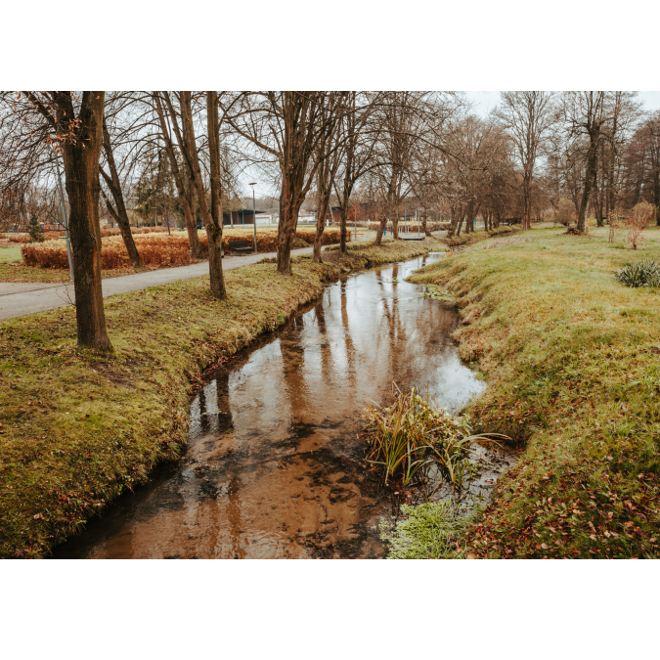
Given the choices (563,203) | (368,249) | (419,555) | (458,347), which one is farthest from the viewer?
(563,203)

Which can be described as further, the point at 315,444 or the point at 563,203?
the point at 563,203

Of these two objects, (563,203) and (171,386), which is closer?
(171,386)

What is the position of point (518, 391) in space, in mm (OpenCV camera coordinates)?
(2804, 914, 6387)

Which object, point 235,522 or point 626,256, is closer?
point 235,522

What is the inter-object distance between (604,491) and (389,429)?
97.5 inches

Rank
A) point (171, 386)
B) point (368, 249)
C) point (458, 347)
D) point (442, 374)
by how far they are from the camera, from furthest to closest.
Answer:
point (368, 249) > point (458, 347) > point (442, 374) > point (171, 386)

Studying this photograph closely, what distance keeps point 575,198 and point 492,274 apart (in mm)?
38312

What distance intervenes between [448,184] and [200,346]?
378 inches

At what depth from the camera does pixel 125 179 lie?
15808 millimetres

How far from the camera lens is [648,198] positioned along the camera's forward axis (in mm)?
40961

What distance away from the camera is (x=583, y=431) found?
182 inches

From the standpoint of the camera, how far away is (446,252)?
32818 millimetres

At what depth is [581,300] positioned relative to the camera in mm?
8618

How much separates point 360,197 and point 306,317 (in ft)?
95.5

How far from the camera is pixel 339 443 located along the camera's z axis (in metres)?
6.03

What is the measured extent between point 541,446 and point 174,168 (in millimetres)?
18460

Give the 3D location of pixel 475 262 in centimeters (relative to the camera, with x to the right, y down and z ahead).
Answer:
(621, -288, 1828)

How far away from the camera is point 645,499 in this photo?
3530mm

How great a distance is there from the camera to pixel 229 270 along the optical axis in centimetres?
1702

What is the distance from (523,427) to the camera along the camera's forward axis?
576 centimetres

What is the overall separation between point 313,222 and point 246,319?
6604 cm

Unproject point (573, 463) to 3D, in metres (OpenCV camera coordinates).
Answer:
(2.39, 1.31, 4.22)
